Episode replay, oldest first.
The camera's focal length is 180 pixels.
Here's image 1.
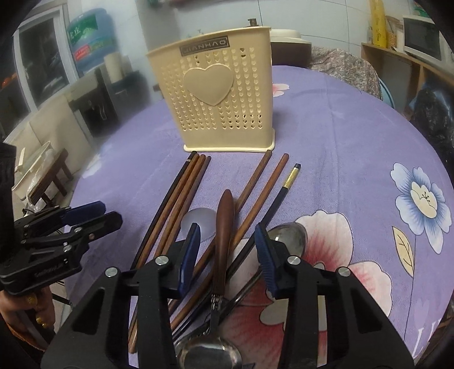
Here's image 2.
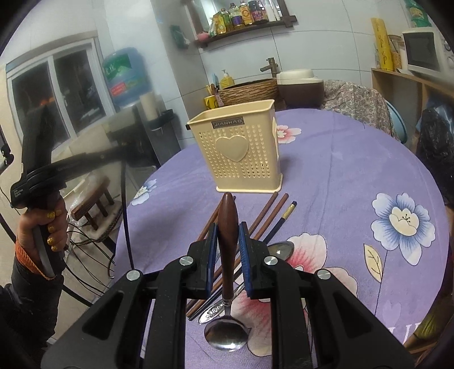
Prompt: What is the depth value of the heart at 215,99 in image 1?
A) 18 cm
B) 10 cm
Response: A)

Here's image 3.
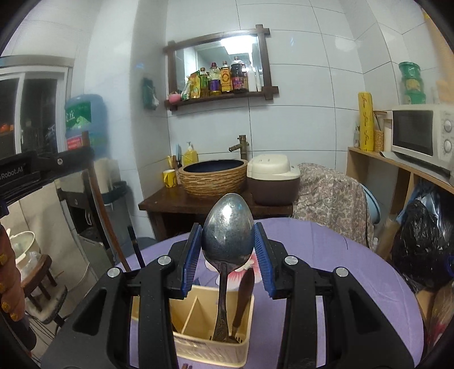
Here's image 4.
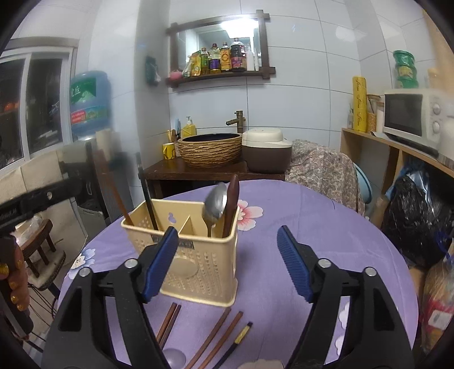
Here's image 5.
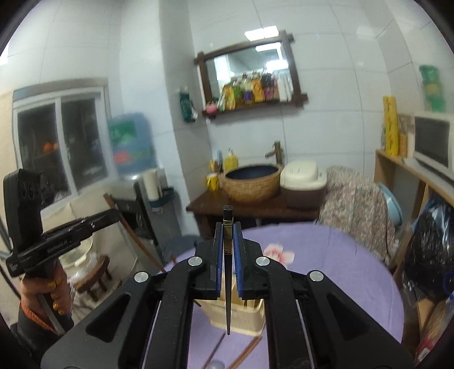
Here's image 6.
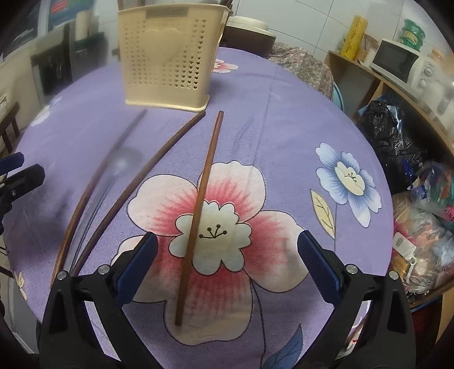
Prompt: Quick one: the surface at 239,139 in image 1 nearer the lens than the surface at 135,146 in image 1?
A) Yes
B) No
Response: A)

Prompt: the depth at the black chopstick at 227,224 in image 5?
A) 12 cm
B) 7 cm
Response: A)

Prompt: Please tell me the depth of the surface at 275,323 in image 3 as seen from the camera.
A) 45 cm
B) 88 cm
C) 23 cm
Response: C)

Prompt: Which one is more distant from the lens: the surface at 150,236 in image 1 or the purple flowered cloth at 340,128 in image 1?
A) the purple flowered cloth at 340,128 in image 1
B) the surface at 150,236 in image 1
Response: A)

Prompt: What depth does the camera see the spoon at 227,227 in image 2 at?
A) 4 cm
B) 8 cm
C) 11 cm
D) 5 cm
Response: C)

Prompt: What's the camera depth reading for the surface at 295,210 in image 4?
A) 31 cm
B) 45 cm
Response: B)

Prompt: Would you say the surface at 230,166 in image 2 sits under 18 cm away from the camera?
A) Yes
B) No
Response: B)

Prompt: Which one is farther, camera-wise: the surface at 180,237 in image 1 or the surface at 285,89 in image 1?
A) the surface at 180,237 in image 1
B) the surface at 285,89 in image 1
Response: B)

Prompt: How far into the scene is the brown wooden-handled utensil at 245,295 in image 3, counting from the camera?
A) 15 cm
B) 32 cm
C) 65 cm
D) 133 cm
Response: A)

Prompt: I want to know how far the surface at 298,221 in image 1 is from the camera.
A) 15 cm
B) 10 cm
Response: A)

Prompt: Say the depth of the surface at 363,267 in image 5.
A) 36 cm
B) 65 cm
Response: A)

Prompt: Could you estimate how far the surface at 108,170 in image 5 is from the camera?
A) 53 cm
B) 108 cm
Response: B)

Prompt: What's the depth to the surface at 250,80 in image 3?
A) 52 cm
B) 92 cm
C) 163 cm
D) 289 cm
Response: B)

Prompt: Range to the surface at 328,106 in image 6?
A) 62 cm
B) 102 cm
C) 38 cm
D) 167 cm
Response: C)

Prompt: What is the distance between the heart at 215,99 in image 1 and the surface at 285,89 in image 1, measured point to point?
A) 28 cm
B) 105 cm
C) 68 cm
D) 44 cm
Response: A)

